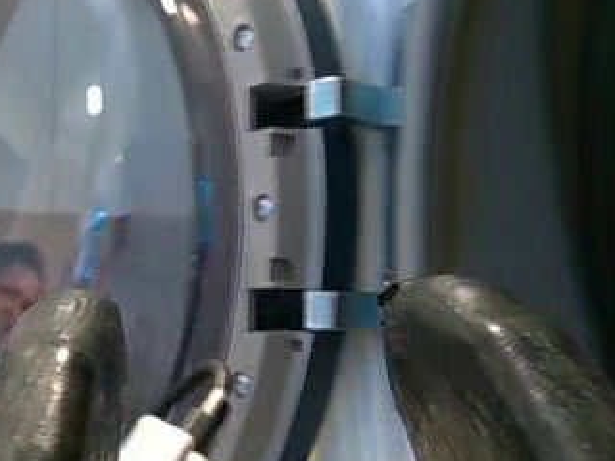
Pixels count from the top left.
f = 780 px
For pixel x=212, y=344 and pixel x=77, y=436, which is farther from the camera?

My answer is pixel x=212, y=344.

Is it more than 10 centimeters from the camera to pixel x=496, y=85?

yes

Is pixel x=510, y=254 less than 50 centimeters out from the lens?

yes

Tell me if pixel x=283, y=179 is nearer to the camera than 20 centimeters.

no

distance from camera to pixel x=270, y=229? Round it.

33 centimeters.

